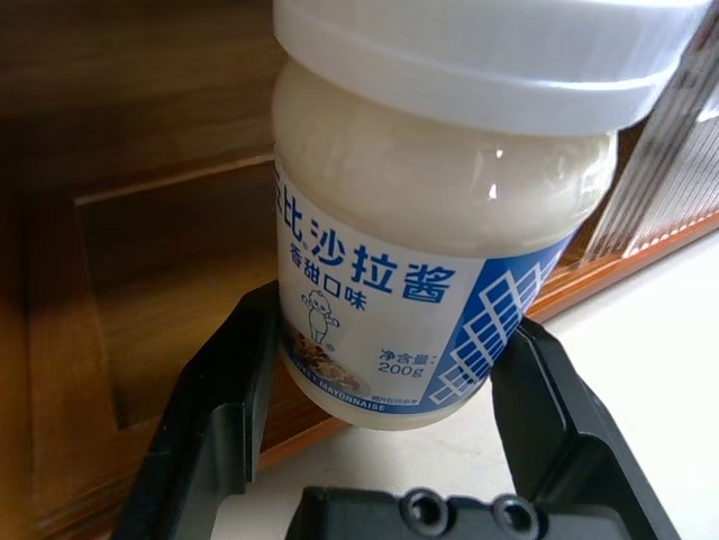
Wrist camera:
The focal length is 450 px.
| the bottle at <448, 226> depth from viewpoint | 5.8 cm |
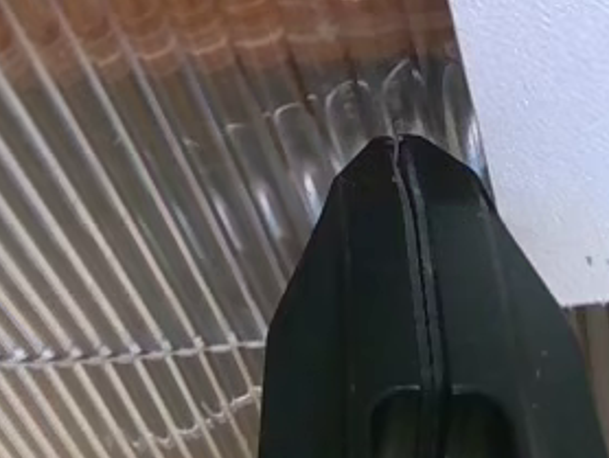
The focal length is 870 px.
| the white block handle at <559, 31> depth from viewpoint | 7.8 cm |
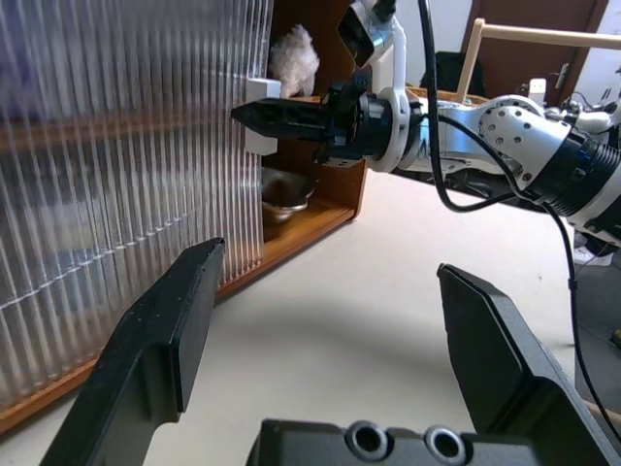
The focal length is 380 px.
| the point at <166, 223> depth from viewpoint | 25.9 cm |
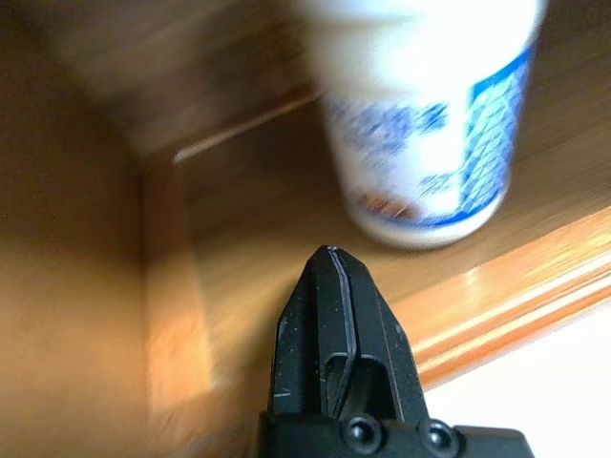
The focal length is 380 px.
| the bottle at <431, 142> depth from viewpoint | 9.7 cm |
